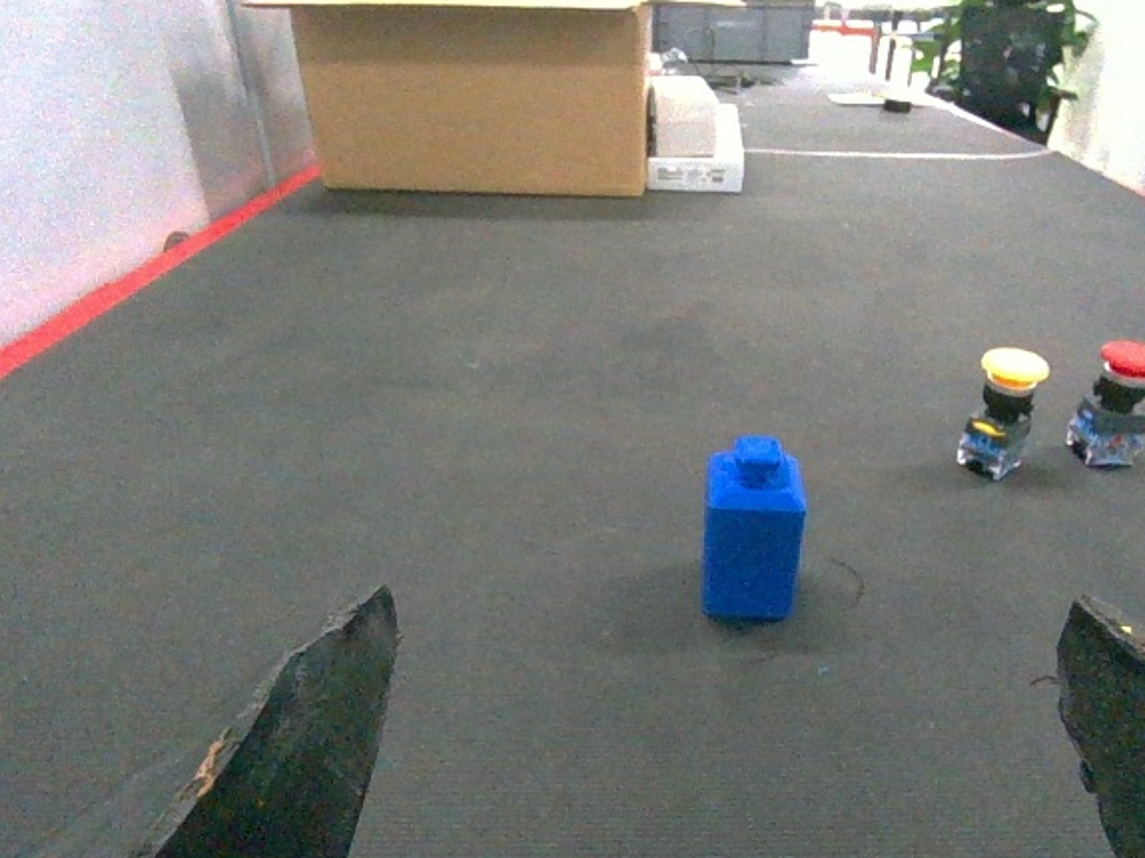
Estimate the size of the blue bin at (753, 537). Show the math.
Actual size ~ 9.4 cm
Opposite edges: (750, 616), (758, 435)
Apparent size = sqrt((758 - 750)**2 + (616 - 435)**2) = 181 px
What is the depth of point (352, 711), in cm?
8.9
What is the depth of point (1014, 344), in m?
0.72
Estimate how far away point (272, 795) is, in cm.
7.4
